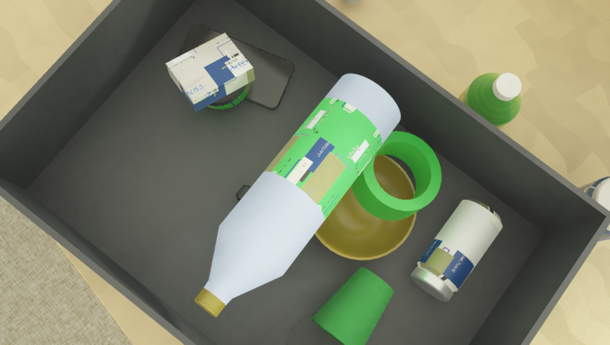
[INFO] sensor-to-cup located at [354, 308] distance: 79.6 cm.
[INFO] sensor-to-box located at [211, 71] distance: 82.2 cm.
[INFO] sensor-to-bottle located at [298, 190] distance: 70.6 cm.
[INFO] sensor-to-spot at [519, 71] distance: 95.3 cm.
[INFO] sensor-to-spot at [365, 112] distance: 74.3 cm.
[INFO] sensor-to-spot at [449, 259] distance: 82.6 cm.
